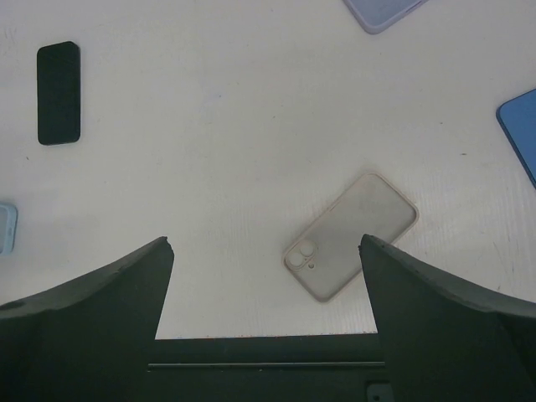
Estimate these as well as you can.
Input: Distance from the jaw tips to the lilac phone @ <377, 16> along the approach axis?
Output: about 319 millimetres
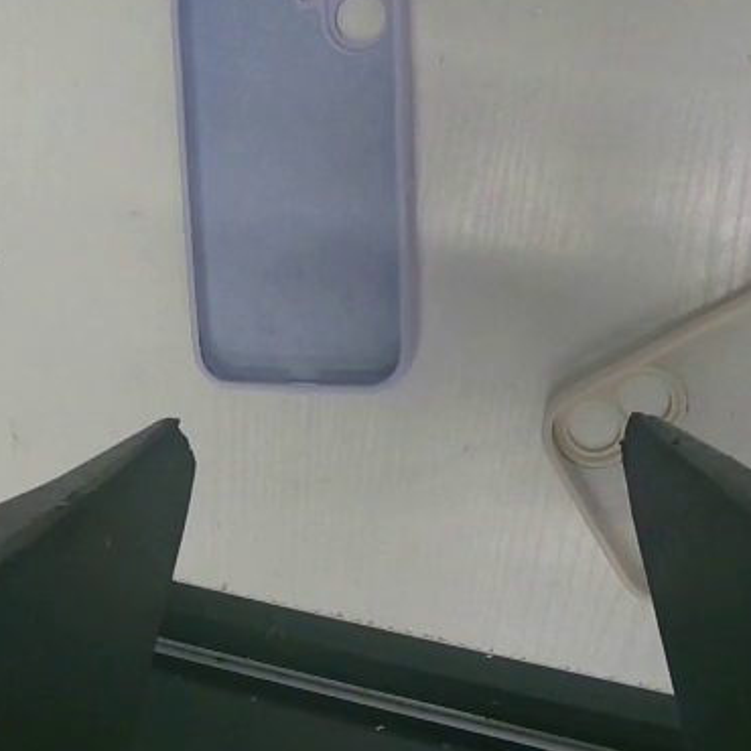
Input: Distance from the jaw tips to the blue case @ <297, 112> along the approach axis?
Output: about 137 millimetres
